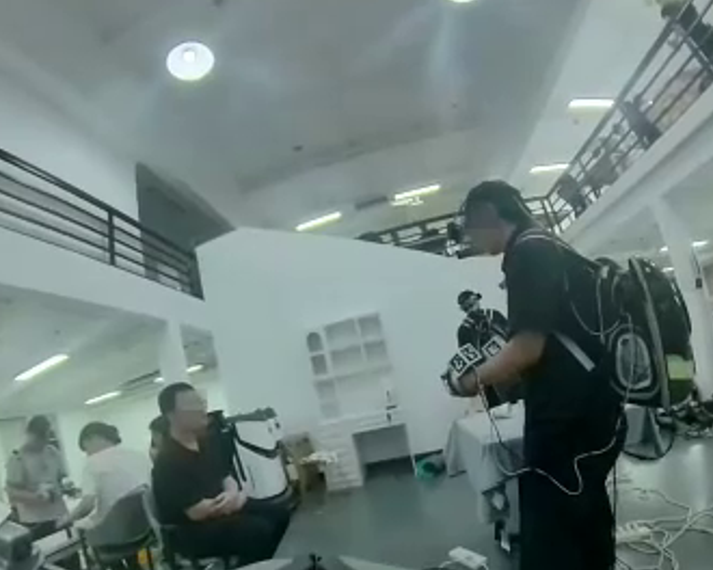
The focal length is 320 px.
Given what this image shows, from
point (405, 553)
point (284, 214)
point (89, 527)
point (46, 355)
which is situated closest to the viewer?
point (89, 527)

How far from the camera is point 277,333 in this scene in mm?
4336

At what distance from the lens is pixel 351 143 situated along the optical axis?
689.5 cm

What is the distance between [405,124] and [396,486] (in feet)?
21.879

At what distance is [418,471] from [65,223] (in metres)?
4.728

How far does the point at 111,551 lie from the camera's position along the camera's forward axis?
3.900 ft

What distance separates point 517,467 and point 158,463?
1.658 m

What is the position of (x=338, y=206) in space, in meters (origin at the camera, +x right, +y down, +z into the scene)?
(-0.443, -2.017, 8.648)

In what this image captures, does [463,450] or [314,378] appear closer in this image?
[463,450]

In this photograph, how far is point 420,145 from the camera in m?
7.571

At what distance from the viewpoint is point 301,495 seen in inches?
126.99

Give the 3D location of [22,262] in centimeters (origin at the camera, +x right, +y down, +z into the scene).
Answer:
(-277.9, -43.1, 206.4)

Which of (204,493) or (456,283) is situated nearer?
(204,493)

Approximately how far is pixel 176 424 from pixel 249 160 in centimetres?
585.0

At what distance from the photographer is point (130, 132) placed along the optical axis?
4.390 meters

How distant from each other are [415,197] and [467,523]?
8371 millimetres

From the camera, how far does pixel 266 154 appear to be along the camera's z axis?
20.576 ft

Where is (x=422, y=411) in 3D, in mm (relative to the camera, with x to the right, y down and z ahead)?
(846, 1509, 3806)

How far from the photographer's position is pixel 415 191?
9.064 meters

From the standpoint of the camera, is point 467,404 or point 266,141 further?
point 266,141

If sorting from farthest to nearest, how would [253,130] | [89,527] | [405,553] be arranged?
[253,130], [405,553], [89,527]

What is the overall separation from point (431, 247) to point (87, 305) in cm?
568.8

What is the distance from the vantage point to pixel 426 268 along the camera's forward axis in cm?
447.5
